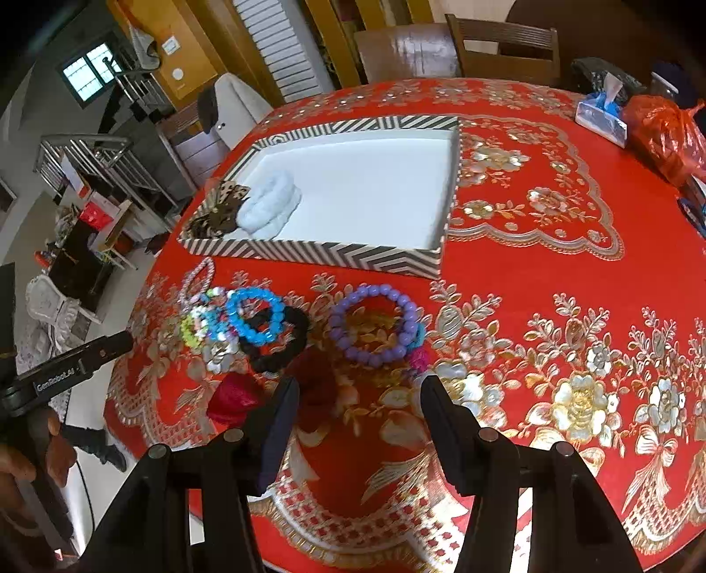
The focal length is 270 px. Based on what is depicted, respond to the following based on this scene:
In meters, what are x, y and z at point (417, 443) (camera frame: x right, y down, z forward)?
(0.040, 0.085, 0.160)

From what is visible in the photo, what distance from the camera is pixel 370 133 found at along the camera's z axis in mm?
317

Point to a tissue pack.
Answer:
(600,115)

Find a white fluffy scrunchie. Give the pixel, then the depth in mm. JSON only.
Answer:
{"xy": [272, 207], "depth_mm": 256}

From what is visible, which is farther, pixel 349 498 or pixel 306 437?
pixel 306 437

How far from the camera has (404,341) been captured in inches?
7.13

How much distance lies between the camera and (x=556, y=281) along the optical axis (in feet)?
0.58

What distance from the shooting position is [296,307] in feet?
0.74

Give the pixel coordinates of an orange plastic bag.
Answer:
[662, 132]

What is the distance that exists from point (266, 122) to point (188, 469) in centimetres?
71.0

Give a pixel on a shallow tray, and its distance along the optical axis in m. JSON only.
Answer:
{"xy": [336, 254], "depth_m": 0.216}

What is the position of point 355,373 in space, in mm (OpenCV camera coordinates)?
(0, 44, 193)

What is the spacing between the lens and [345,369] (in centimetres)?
19.7

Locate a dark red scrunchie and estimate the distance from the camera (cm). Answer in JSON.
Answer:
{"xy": [232, 397], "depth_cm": 18.9}

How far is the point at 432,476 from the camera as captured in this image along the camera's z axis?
14.7 centimetres

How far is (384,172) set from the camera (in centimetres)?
28.4

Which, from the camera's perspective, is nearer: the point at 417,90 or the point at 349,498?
the point at 349,498

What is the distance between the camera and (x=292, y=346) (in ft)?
0.69

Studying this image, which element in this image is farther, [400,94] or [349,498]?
[400,94]

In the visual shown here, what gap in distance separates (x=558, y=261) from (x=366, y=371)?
187 mm

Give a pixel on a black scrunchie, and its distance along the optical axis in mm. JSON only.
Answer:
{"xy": [274, 348], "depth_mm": 221}

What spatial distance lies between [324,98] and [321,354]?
2.034ft

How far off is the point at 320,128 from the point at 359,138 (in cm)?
6.1
